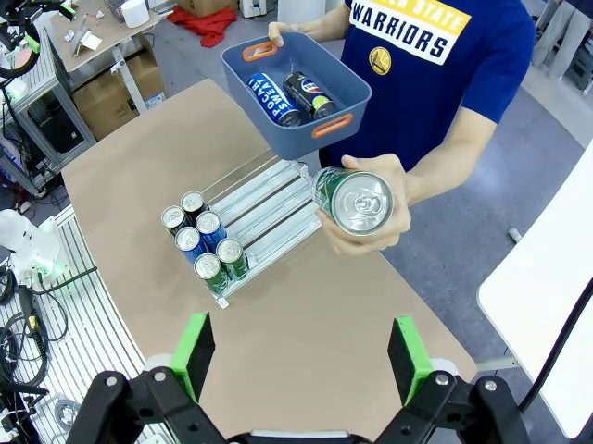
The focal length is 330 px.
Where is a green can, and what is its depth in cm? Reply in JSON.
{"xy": [208, 268], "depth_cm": 62.2}
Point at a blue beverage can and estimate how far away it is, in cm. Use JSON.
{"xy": [188, 240], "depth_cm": 64.3}
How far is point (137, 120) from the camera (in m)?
0.961
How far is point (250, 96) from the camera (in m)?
0.531
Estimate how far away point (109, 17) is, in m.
1.512
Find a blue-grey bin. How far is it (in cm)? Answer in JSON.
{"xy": [301, 53], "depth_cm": 65.1}
